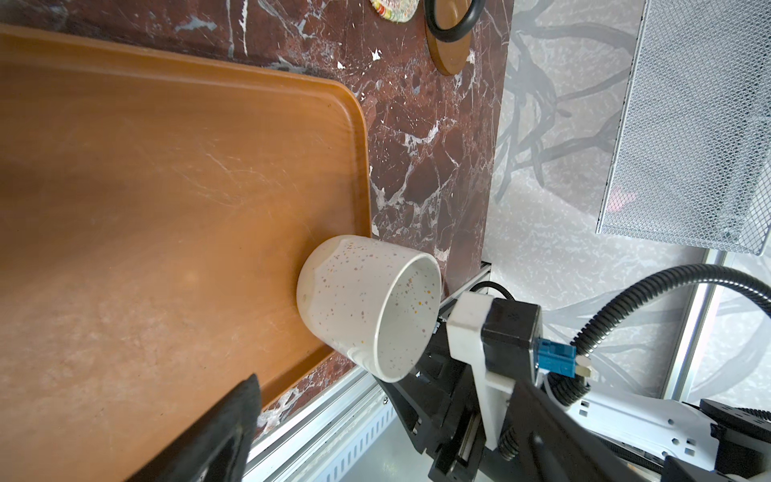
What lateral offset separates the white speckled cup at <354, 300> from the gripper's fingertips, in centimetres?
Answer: left: 1.7
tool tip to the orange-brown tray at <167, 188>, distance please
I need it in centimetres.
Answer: 15.1
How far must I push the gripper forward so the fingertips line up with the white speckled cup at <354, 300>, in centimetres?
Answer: 7.5
